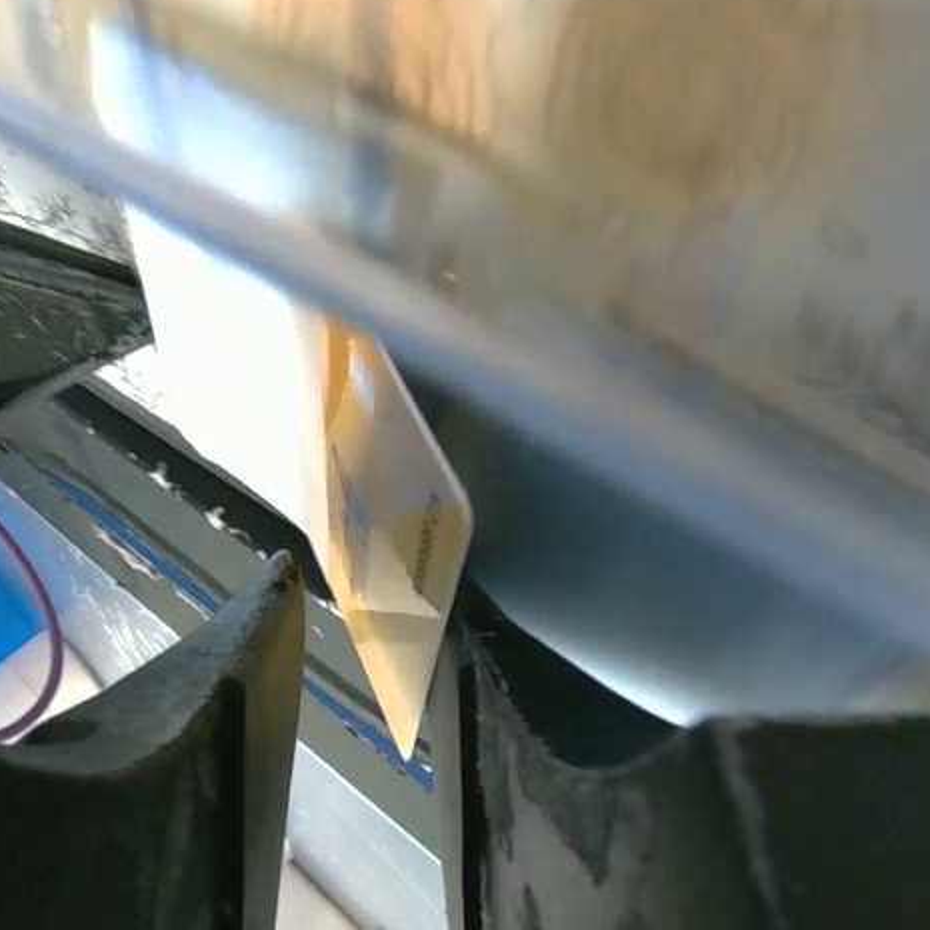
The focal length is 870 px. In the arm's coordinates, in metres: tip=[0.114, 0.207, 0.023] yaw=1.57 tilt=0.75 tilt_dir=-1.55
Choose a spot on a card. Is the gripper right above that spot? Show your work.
Card: pixel (393, 533)
Where the gripper would land: (361, 566)
Offset right in the image ≈ 0.008 m
Offset up in the image ≈ 0.019 m
Image right, in the arm's axes = (cos(yaw), sin(yaw)) = (cos(1.57), sin(1.57)) = (0.001, 1.000)
Image up, in the arm's axes = (-sin(yaw), cos(yaw)) = (-1.000, 0.001)
Move = offset right · image right + offset up · image up = 0.008 · (0.001, 1.000) + 0.019 · (-1.000, 0.001) = (-0.019, 0.008) m
Goal = tip + move = (0.114, 0.207) + (-0.019, 0.008) = (0.095, 0.215) m
Distance to move = √((-0.019)² + 0.008²) = 0.021 m
Lined up (within 0.02 m)? 0.021 ≥ 0.02, so no
